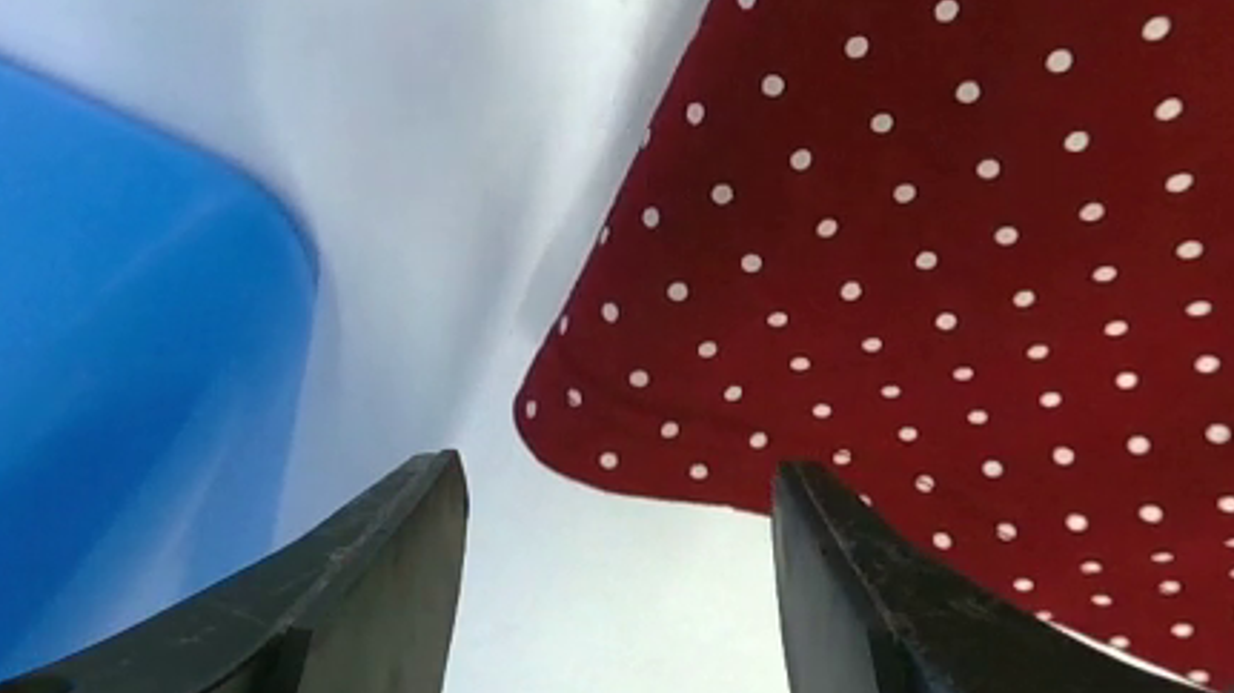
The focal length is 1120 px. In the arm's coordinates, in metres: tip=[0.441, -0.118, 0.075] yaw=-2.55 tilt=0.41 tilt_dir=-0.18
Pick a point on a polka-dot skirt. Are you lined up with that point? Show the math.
Polka-dot skirt: at (1109, 78)
Spot straight below the gripper: (714, 275)
Gap right in the image ≈ 0.055 m
Gap up in the image ≈ 0.042 m
Image right, in the arm's axes = (cos(yaw), sin(yaw)) = (cos(-2.55), sin(-2.55)) = (-0.830, -0.558)
Image up, in the arm's axes = (-sin(yaw), cos(yaw)) = (0.558, -0.830)
Move = gap right × image right + gap up × image up = 0.055 × (-0.830, -0.558) + 0.042 × (0.558, -0.830) = (-0.022, -0.066) m
Goal = tip + move = (0.441, -0.118) + (-0.022, -0.066) = (0.419, -0.184) m
Length of the move = √((-0.022)² + (-0.066)²) = 0.070 m
Lined up (within 0.02 m)? 0.070 ≥ 0.02, so no
